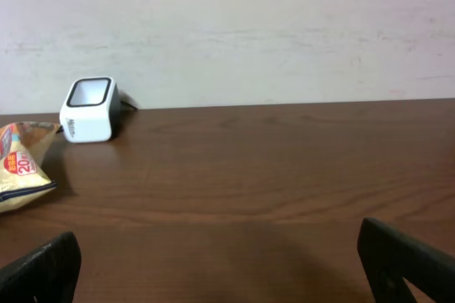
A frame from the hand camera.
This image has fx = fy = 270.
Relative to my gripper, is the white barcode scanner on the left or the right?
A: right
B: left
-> B
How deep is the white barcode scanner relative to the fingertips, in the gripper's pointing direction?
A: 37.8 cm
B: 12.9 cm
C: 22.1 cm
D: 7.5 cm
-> A
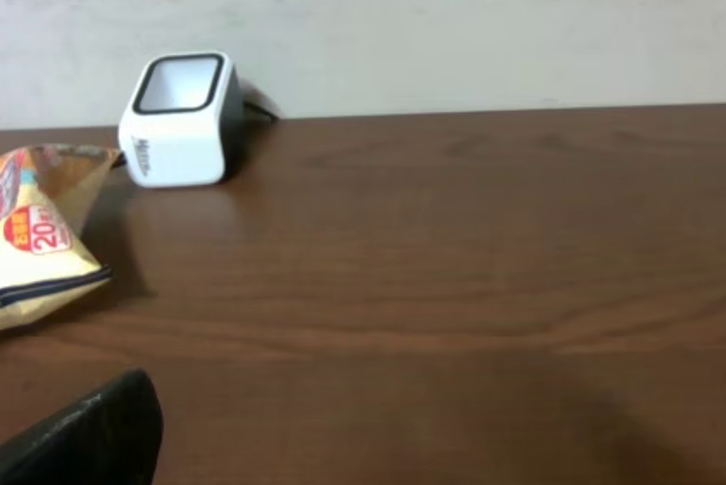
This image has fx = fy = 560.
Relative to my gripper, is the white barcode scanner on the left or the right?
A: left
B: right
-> A
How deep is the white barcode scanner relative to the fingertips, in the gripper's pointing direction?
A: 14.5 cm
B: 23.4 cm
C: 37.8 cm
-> C
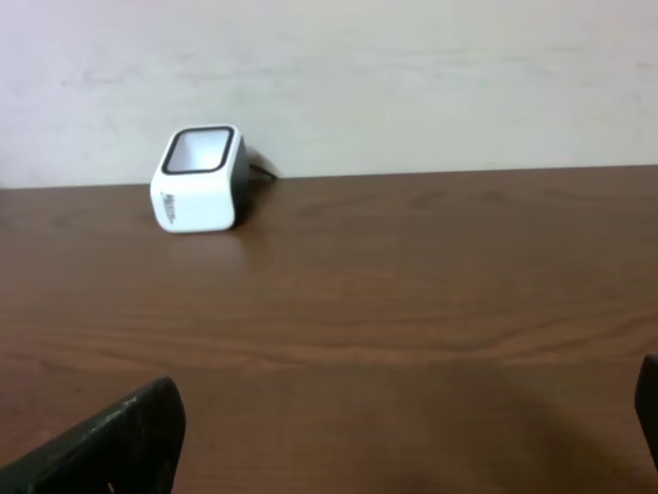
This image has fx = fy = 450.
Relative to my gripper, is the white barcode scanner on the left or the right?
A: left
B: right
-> A
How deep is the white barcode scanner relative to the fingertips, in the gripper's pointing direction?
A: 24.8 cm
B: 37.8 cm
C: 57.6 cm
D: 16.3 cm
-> B
